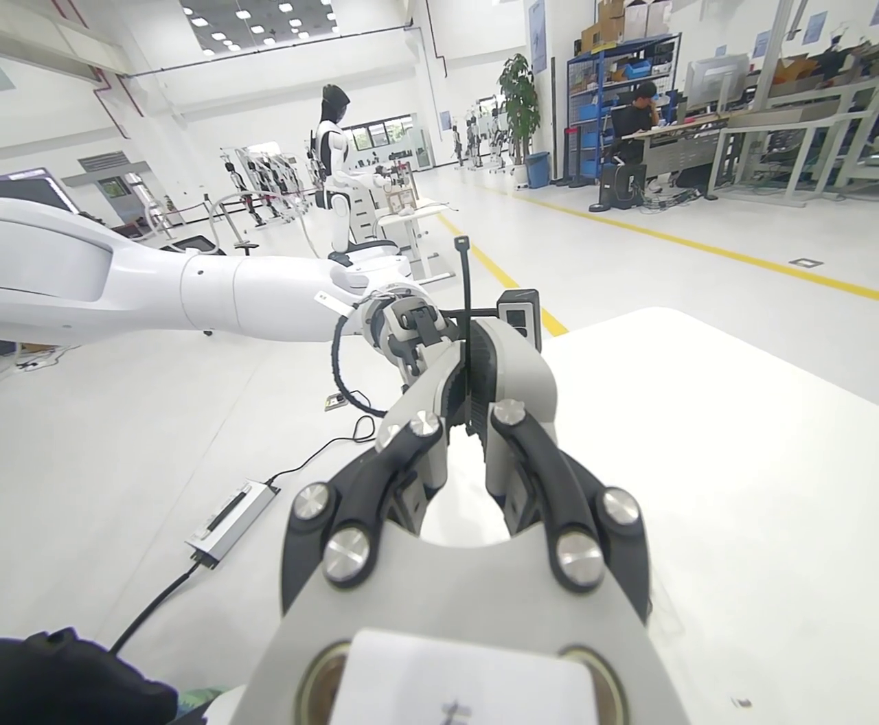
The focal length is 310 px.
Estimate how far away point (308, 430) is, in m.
1.481
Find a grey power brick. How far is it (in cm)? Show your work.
Pixel: (230, 523)
Edges: (218, 510), (242, 534)
Span in pixels = √((242 − 218)² + (534 − 510)²) = 34 px
Physical span ≈ 12.6 cm
Depth = focal length × physical span / span in pixels = 310 × 12.6 / 34 = 114.9 cm
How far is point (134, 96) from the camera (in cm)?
475.8
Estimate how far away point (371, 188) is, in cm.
254.5
